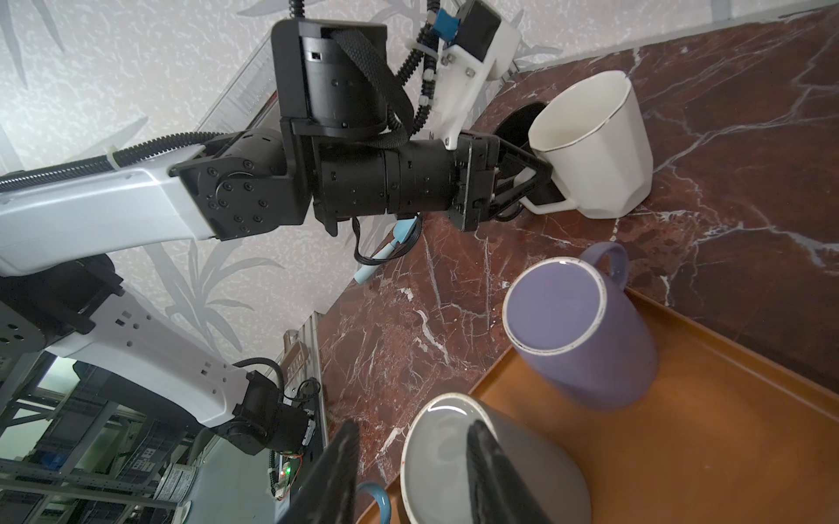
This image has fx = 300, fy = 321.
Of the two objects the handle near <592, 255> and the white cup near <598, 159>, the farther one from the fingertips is the white cup.
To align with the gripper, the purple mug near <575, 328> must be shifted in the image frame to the left.
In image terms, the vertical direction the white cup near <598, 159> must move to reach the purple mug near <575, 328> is down.
